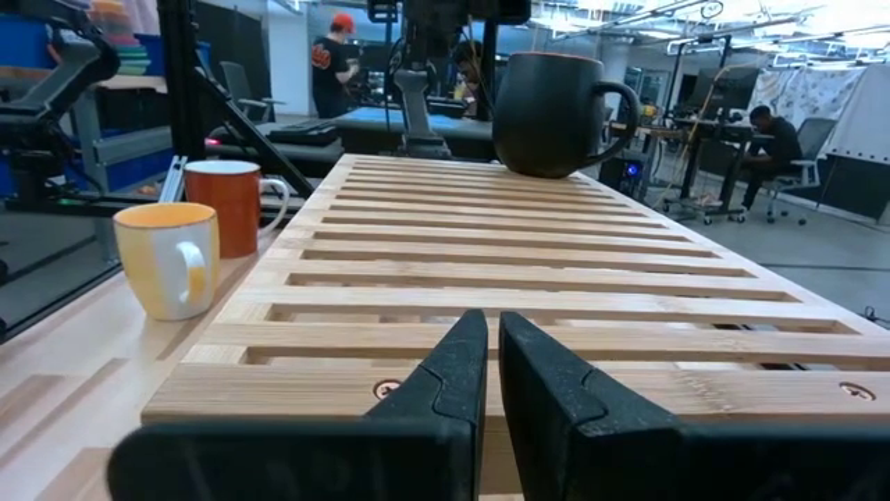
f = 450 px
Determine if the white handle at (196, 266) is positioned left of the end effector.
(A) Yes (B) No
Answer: A
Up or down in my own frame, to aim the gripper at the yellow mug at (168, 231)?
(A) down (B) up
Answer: A
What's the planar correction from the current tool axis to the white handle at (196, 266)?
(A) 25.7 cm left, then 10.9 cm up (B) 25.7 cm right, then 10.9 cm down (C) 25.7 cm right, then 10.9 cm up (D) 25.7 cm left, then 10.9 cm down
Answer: D
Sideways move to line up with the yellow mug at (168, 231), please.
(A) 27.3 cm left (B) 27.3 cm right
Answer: A
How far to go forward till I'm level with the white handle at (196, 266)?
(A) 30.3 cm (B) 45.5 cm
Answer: A
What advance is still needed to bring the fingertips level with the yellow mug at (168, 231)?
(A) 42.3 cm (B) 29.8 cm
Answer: B
